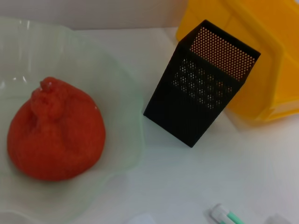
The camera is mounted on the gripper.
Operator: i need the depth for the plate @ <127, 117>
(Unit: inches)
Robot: Roughly 12 in.
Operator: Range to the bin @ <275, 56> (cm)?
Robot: Roughly 32 cm.
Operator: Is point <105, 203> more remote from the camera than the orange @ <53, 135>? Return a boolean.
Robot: True
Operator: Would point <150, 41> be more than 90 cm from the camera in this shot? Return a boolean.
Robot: False
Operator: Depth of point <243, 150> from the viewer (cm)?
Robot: Roughly 38 cm.
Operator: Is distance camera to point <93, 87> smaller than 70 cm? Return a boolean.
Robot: True
